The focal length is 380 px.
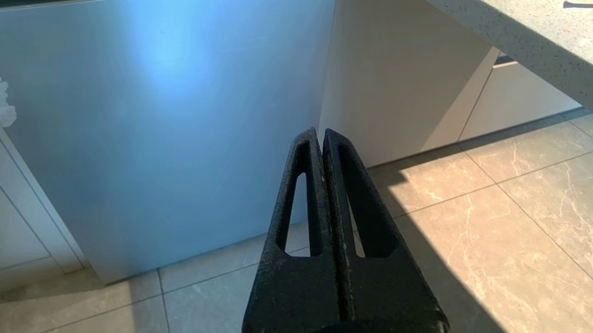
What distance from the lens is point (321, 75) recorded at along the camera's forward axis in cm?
82.6

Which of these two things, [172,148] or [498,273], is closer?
[172,148]

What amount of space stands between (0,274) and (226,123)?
2.424 ft

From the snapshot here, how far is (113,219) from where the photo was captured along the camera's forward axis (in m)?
0.879

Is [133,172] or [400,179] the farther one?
[400,179]

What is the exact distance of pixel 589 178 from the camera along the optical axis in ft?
4.731

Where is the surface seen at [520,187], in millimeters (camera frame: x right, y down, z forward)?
(795, 72, 1391)

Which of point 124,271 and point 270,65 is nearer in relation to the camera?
point 270,65

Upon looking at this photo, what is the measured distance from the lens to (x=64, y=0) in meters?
0.538

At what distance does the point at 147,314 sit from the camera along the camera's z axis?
1.013 meters

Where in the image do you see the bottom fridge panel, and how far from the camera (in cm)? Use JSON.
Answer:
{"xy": [146, 105], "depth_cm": 70.4}

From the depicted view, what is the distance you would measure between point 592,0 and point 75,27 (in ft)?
2.366

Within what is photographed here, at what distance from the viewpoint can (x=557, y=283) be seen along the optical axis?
45.37 inches

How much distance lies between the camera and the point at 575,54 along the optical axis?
1.279 feet

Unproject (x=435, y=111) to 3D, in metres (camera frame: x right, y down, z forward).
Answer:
(0.433, -0.176, 1.210)

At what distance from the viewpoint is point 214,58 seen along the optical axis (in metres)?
0.692

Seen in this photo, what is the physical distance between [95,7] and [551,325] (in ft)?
4.245

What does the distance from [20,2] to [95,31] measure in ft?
0.320
